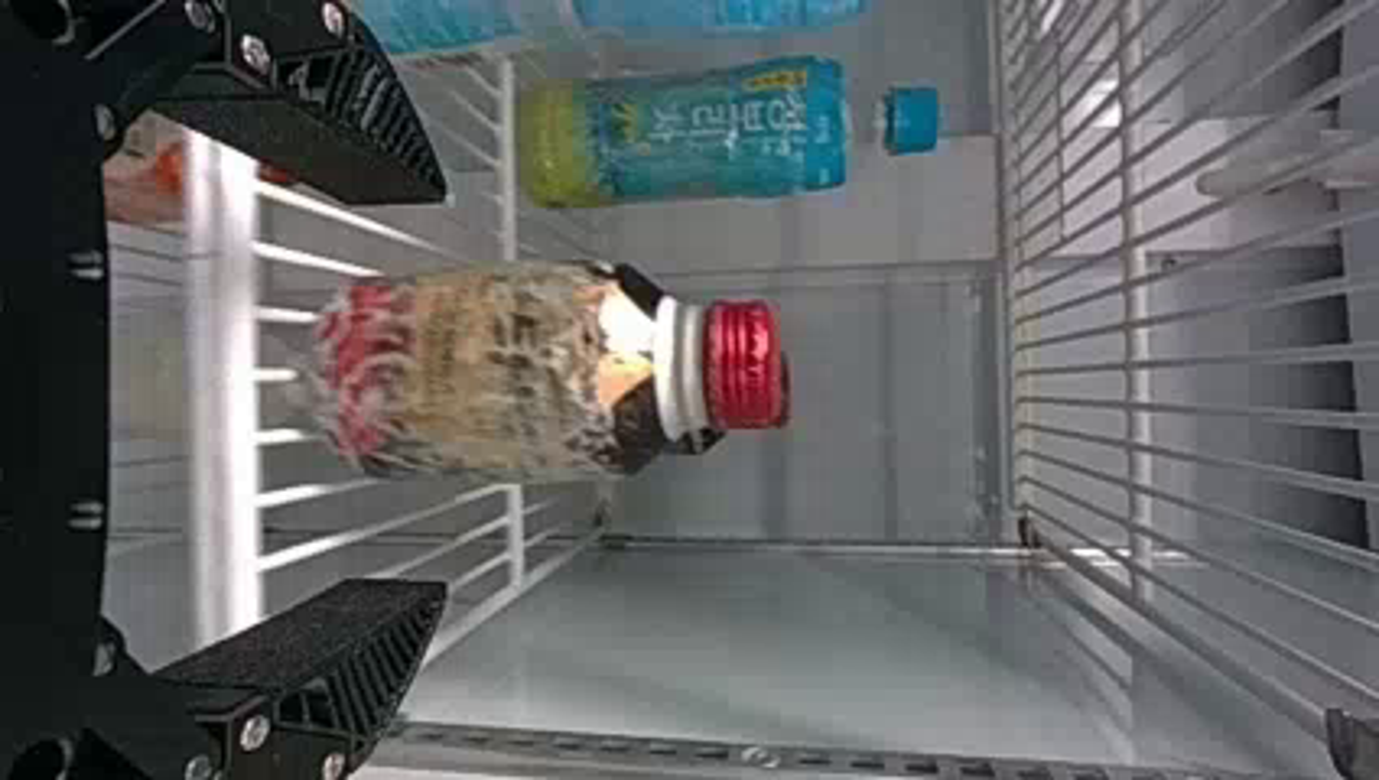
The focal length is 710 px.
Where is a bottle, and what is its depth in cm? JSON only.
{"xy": [508, 372], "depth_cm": 18.6}
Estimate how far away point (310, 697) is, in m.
0.112
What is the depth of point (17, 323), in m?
0.070
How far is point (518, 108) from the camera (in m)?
0.345
